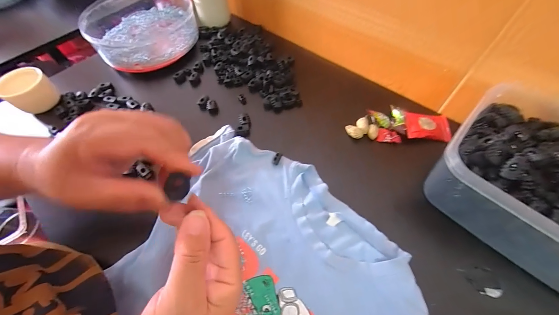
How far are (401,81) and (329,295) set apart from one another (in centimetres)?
33.3

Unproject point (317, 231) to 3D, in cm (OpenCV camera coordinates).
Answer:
(4.6, 8.8, 28.4)

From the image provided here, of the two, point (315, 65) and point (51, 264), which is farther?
point (315, 65)

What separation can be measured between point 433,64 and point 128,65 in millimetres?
510

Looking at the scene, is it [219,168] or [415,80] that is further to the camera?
[415,80]

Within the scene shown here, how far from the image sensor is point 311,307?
0.244 m

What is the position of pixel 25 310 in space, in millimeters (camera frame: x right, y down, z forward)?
(-202, 122, 188)

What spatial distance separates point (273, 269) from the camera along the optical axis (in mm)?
266

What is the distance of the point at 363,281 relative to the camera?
0.250 metres

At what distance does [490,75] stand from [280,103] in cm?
27.9

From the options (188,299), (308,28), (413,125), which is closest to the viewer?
(188,299)

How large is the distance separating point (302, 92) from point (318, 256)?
0.272 metres

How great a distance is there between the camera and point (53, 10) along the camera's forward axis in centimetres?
68.8

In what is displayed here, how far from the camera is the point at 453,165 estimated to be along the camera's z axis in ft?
0.786

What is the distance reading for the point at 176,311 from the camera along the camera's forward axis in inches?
5.69

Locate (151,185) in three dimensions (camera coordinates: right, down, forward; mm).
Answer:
(-89, 19, 164)

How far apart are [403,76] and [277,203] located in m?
0.284

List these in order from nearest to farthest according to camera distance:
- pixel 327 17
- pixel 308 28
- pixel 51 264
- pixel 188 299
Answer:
pixel 188 299, pixel 51 264, pixel 327 17, pixel 308 28

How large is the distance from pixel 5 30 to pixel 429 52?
1.074 m

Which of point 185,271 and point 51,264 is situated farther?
point 51,264

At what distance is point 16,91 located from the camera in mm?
380

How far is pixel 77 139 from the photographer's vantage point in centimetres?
14.6

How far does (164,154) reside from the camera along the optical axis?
0.160 m
